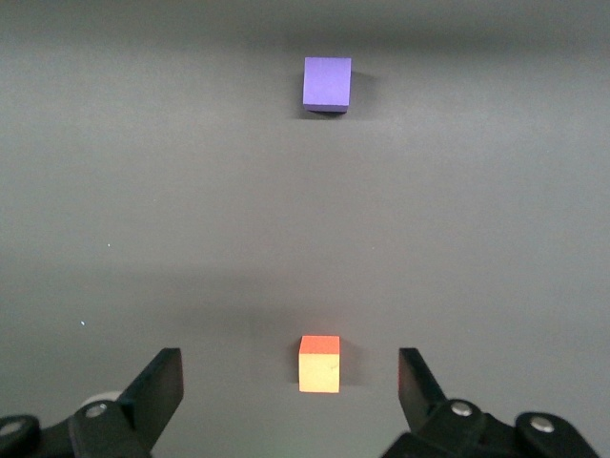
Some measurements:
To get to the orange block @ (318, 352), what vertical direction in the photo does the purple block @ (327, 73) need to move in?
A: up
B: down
B
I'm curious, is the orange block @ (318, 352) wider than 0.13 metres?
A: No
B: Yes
A
